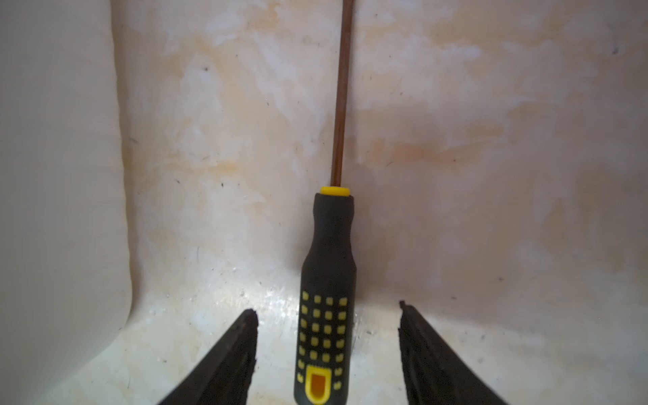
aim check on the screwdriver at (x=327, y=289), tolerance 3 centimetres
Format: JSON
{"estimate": true}
